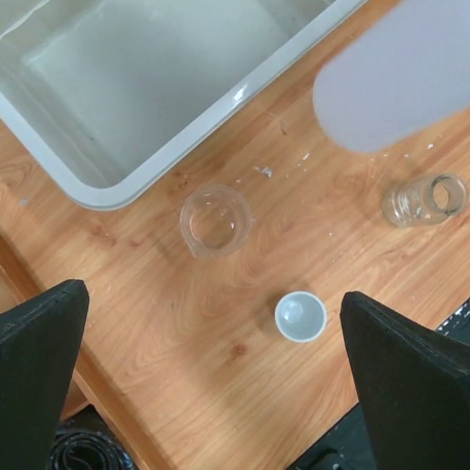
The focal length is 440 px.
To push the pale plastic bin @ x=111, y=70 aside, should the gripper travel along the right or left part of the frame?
left
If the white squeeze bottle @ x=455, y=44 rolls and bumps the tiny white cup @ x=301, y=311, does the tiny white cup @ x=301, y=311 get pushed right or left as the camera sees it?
left
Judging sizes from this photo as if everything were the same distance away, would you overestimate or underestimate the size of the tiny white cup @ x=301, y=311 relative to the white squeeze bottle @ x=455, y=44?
underestimate
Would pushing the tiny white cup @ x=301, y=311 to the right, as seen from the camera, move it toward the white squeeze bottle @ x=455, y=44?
yes
